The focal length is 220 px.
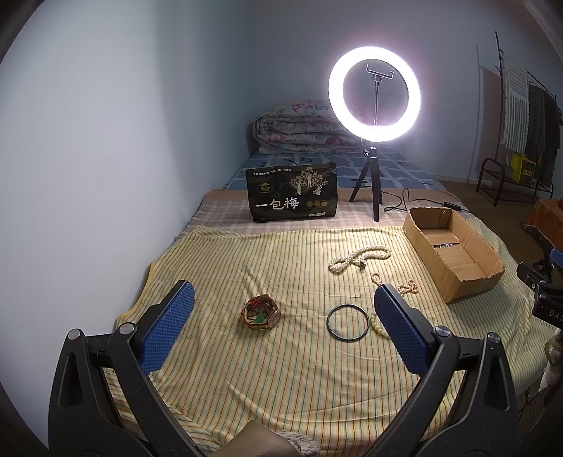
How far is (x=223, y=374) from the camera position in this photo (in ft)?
0.794

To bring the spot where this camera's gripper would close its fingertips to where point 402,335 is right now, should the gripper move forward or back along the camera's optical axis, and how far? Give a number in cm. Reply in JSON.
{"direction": "back", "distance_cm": 6.0}

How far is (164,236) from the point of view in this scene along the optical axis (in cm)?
49.3

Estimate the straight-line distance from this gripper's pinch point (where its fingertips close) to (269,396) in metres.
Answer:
0.212

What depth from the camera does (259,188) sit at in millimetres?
555

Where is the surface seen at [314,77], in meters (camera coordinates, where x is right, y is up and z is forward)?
(0.253, 1.110, 1.396)

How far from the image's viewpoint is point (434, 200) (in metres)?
0.651

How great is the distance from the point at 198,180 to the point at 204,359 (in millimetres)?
568

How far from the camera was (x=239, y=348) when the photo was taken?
0.281 meters

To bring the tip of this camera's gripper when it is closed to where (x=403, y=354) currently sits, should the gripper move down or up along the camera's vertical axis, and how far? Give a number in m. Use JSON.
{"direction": "down", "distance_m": 0.020}

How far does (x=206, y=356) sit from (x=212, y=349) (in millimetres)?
16

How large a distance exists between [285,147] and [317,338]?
3.832 feet

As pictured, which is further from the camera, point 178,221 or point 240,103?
point 240,103

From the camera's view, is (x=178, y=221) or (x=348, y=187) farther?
(x=348, y=187)

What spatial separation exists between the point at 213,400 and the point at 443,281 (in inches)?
16.80

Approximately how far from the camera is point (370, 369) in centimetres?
23.4

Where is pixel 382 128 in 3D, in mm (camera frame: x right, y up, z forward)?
(265, 247, 491)

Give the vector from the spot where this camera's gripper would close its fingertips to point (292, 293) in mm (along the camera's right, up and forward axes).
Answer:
(19, -92, 243)

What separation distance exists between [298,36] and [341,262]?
5.629 feet

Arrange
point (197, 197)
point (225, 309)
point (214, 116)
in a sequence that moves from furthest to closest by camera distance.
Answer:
point (214, 116) → point (197, 197) → point (225, 309)

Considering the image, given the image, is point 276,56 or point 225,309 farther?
point 276,56

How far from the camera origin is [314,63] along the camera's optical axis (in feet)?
4.382

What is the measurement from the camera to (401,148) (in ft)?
5.567

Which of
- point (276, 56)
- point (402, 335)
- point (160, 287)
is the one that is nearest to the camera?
point (402, 335)

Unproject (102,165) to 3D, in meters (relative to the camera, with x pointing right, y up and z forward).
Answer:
(-0.323, 0.101, 0.283)

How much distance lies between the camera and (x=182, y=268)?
429 millimetres

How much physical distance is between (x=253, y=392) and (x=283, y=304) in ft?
0.531
